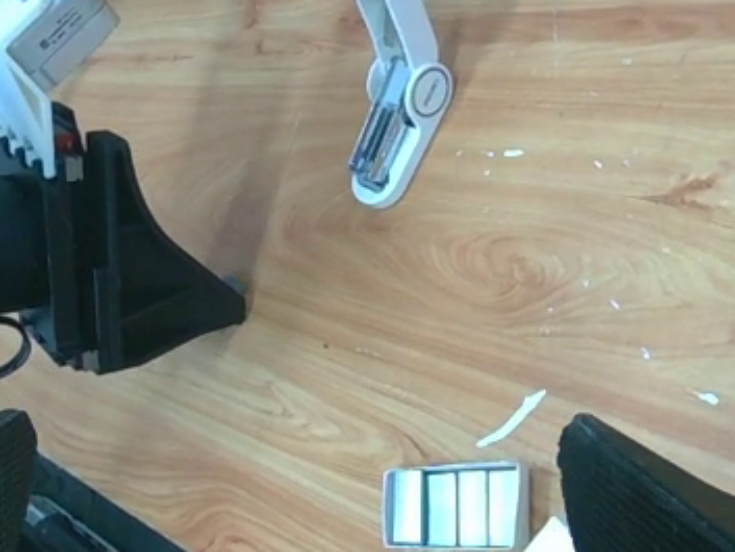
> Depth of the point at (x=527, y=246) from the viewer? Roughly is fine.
35 centimetres
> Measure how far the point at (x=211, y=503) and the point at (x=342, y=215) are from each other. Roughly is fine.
15 centimetres
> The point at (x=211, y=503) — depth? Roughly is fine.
42 centimetres
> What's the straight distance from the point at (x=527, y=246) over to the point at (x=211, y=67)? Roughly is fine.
25 centimetres
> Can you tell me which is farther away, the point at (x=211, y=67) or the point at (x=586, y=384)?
the point at (x=211, y=67)
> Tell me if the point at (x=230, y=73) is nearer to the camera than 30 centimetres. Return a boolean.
false
